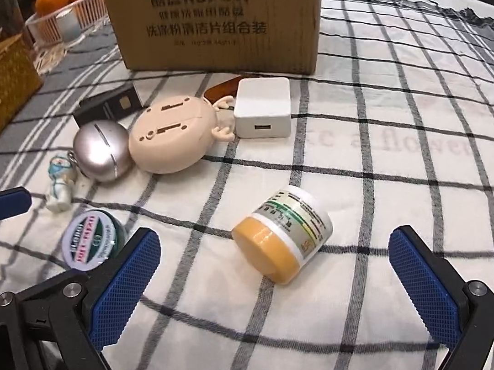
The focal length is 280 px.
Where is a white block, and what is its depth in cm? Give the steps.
Position in the image: (262, 109)
Edges: (234, 108), (290, 106)
Apparent size = √((290 − 234)² + (108 − 106)²) = 56 px
Real size ≈ 4.3 cm
Depth = focal length × real size ÷ apparent size = 280 × 4.3 ÷ 56 = 21.5 cm
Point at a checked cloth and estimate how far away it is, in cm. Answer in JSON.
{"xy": [422, 119], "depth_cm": 23.3}
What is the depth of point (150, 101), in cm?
26.8
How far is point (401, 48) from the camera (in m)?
0.330
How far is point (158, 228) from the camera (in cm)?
17.1
